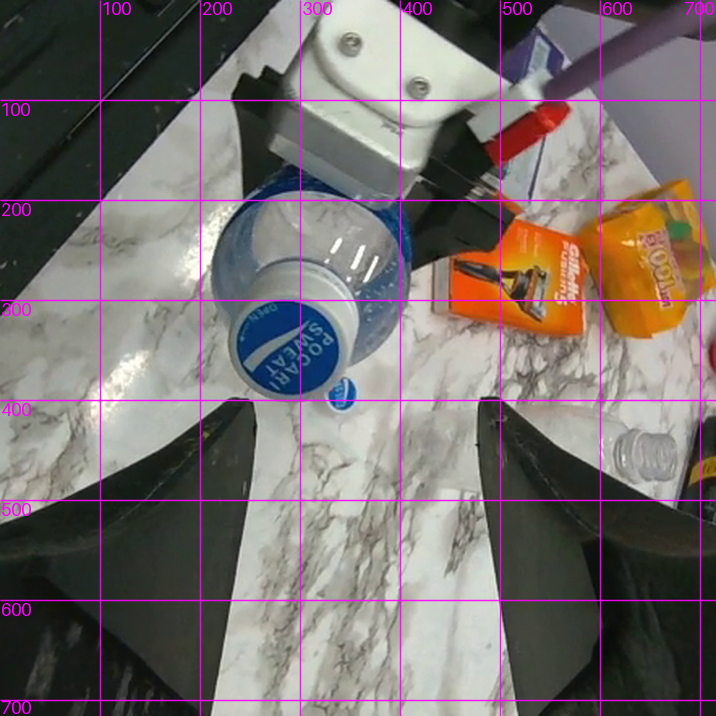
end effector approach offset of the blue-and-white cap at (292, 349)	0.013 metres
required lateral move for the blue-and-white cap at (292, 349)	left
